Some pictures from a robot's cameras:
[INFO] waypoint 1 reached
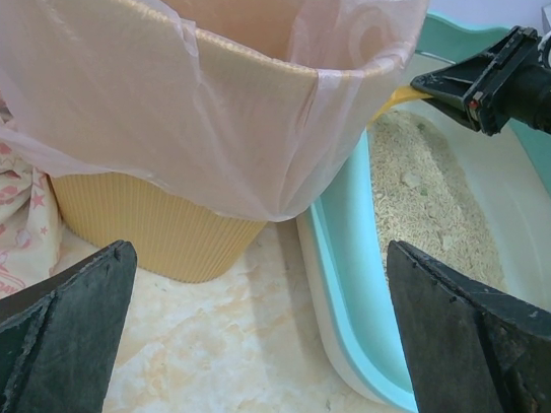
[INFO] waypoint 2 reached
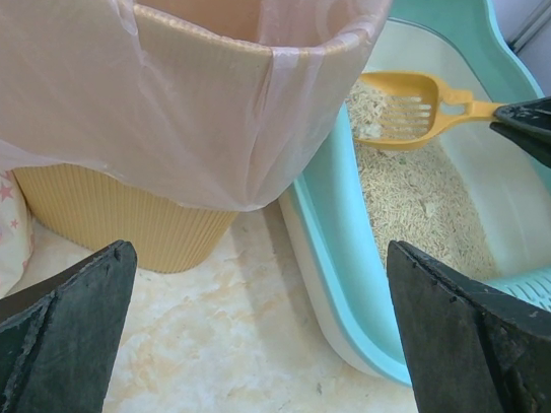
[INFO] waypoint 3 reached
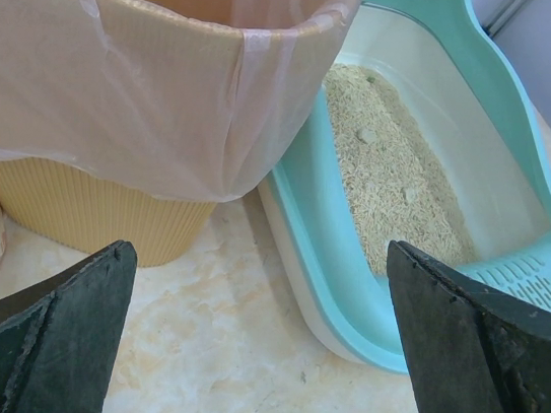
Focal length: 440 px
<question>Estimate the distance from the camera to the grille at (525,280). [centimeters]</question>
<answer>42.3</answer>
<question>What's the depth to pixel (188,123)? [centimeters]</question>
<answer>20.0</answer>
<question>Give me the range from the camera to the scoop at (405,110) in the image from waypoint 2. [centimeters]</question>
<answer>49.6</answer>
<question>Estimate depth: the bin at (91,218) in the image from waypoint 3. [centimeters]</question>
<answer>33.6</answer>
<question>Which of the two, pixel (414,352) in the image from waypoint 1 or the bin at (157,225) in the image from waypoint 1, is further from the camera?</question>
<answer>bin at (157,225) in the image from waypoint 1</answer>
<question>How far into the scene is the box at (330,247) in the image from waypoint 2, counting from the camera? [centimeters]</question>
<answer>37.3</answer>
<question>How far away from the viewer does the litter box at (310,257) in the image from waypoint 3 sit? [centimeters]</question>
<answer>36.7</answer>
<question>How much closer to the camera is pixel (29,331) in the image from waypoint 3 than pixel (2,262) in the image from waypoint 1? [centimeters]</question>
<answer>28.5</answer>
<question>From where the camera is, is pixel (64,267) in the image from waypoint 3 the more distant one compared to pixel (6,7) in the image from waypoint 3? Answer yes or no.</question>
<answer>yes</answer>
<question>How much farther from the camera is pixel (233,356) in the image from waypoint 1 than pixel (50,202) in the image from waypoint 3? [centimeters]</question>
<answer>8.8</answer>
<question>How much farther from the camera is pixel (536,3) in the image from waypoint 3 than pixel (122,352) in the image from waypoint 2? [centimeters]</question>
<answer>47.3</answer>
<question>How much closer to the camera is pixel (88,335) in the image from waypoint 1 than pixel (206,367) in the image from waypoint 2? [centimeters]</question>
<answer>28.3</answer>
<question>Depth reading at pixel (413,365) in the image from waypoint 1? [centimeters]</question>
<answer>12.7</answer>
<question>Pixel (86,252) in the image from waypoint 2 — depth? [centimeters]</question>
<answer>40.5</answer>
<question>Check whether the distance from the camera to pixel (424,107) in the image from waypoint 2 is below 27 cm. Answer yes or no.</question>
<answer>no</answer>
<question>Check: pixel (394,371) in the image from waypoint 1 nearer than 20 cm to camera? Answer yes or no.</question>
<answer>no</answer>
